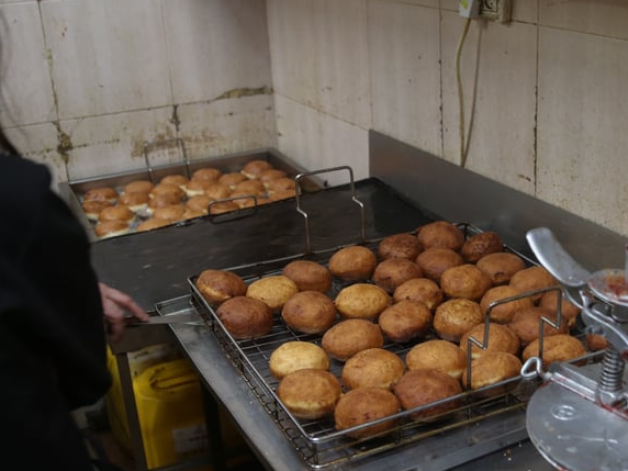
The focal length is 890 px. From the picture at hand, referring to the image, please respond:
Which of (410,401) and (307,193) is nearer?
(410,401)

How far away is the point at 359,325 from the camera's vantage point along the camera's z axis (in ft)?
5.75

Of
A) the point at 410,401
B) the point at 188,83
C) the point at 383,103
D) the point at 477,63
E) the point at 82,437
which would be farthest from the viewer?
the point at 188,83

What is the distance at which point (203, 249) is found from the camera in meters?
2.35

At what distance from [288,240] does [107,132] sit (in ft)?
4.10

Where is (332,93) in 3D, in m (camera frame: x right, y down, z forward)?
(0.06, -0.47, 2.98)

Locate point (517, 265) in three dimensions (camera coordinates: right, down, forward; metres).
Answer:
(0.45, 0.06, 1.91)

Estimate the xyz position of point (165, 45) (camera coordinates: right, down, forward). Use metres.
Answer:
(-0.52, -0.68, 3.28)

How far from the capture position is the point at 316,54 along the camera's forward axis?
3035 mm

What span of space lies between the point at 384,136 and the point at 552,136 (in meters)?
0.77

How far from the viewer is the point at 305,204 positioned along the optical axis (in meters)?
2.58

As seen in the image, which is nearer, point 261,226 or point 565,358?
point 565,358

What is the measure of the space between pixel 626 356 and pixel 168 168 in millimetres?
2451

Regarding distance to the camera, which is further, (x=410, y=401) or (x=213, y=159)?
(x=213, y=159)

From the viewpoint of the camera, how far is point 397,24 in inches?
96.9

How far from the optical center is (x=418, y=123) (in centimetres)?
245

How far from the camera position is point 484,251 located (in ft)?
6.55

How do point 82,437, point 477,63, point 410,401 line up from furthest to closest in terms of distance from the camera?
point 477,63, point 410,401, point 82,437

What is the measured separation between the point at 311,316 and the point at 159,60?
69.6 inches

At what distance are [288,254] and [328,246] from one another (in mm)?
103

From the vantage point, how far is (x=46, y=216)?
3.50ft

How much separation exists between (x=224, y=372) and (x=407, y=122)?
1.07 metres

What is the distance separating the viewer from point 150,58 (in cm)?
327
